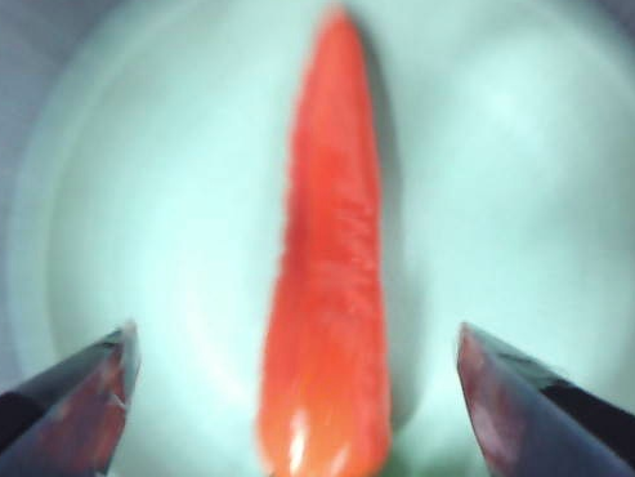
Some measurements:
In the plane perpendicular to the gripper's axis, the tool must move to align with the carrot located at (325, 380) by 0.007 metres to the right and 0.024 metres down.
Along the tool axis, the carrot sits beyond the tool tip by 0.018 metres.
